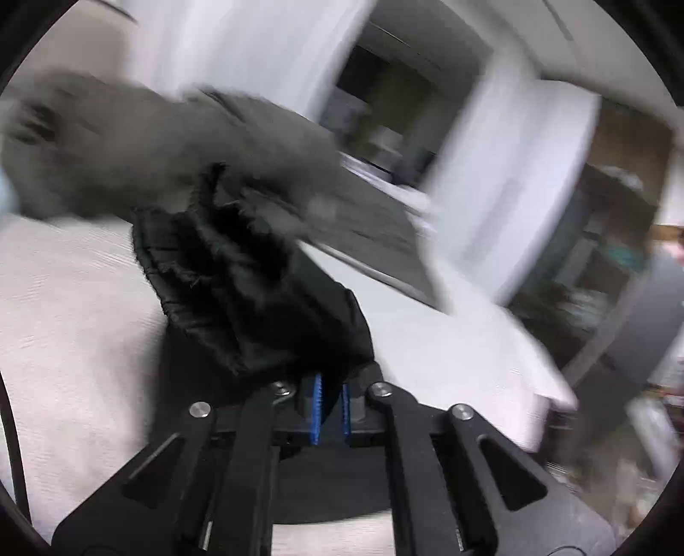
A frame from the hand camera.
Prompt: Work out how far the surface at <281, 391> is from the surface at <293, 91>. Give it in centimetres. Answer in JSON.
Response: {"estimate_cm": 200.7}

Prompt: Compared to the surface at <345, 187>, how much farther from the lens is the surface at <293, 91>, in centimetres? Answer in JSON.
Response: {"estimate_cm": 65.6}

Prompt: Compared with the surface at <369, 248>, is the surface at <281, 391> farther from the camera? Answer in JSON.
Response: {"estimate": false}

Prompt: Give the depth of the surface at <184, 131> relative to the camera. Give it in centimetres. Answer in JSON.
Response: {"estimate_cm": 51.5}

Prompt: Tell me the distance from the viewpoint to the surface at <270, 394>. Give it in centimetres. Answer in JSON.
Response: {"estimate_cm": 7.7}

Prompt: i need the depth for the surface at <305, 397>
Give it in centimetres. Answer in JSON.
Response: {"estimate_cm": 7.9}

